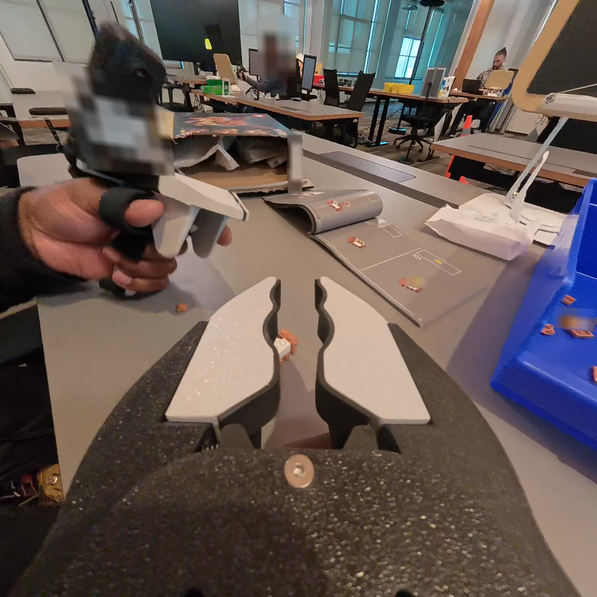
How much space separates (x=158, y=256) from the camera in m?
0.212

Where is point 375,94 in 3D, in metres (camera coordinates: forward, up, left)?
(3.830, 3.126, -1.177)

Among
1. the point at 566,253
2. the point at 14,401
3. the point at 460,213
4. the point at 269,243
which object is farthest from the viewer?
the point at 460,213

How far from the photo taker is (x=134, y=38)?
18.2 centimetres

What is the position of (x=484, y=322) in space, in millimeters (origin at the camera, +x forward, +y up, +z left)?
(250, -24, -186)

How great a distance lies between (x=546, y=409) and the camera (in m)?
0.158

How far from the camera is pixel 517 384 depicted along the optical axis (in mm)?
163

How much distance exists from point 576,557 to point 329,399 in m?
0.181

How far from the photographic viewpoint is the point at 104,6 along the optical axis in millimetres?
3462

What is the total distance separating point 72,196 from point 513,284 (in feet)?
1.446

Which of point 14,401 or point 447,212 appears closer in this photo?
point 14,401

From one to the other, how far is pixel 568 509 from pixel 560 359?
12.3 centimetres

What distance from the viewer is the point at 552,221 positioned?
410mm

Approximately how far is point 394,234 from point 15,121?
1.942 meters

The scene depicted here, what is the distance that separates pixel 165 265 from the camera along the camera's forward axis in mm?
227

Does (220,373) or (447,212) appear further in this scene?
(447,212)

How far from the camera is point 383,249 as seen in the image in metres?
0.332
